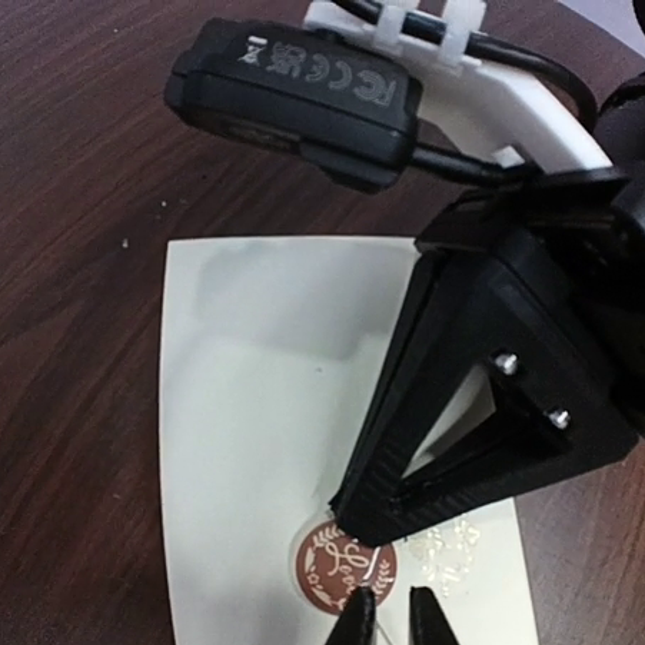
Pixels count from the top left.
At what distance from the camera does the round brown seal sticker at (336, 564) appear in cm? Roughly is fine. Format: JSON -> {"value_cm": 13}
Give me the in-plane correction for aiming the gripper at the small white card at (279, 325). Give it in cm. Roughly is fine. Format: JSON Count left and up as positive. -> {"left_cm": 4, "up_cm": 3}
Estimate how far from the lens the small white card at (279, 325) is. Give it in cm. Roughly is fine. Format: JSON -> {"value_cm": 16}
